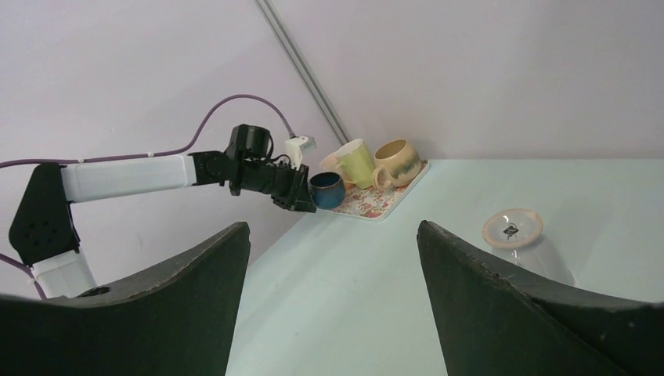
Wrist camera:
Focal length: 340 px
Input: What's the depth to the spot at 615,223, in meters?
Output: Roughly 0.430m.
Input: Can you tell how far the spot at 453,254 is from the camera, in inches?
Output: 4.2in from the camera.
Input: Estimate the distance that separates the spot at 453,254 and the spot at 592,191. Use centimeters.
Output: My estimate is 51.3cm.
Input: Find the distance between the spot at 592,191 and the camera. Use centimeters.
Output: Looks like 49.0cm.
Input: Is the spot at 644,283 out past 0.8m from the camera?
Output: No.
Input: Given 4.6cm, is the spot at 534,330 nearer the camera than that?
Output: No.
